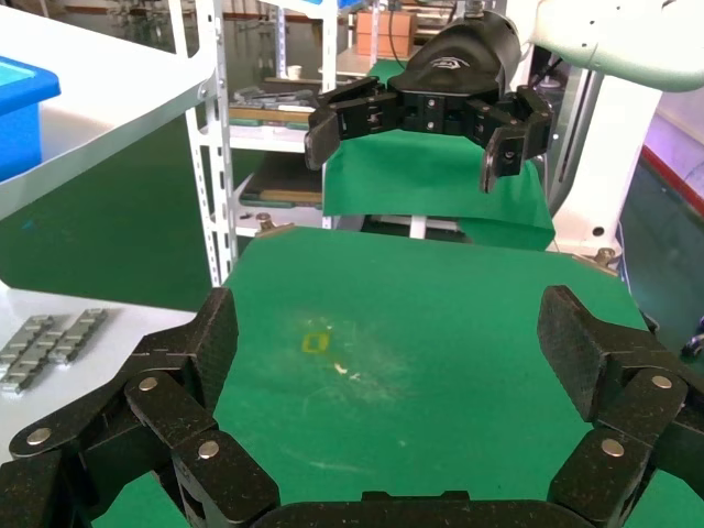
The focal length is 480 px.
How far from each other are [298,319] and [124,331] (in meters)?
0.303

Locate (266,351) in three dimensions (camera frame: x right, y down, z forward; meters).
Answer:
(-0.100, 0.103, 0.562)

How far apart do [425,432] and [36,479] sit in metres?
0.442

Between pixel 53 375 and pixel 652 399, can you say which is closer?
pixel 652 399

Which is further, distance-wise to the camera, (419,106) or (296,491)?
(296,491)

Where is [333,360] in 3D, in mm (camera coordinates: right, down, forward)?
(-21, 112, 558)

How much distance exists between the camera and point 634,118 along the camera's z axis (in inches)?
64.46

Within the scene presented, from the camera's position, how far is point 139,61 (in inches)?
21.90

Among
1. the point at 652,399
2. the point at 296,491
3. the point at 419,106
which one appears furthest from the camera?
the point at 296,491

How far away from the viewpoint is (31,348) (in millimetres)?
664

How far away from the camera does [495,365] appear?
1.851 ft

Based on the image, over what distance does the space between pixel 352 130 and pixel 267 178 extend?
158.5 cm

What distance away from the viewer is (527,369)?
0.562 m

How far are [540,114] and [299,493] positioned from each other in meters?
0.360

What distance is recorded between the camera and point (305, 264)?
71.2 centimetres

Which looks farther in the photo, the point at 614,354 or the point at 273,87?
the point at 273,87

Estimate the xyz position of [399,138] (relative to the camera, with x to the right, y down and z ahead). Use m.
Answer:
(0.127, -0.334, 1.272)

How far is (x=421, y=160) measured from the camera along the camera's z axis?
1286 millimetres

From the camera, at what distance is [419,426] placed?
489 millimetres

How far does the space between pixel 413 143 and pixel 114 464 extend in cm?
124.7

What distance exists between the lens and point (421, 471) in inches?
17.61

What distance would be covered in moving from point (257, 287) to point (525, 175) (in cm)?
88.3

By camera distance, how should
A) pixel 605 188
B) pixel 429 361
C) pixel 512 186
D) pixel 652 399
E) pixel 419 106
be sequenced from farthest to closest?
1. pixel 605 188
2. pixel 512 186
3. pixel 429 361
4. pixel 419 106
5. pixel 652 399
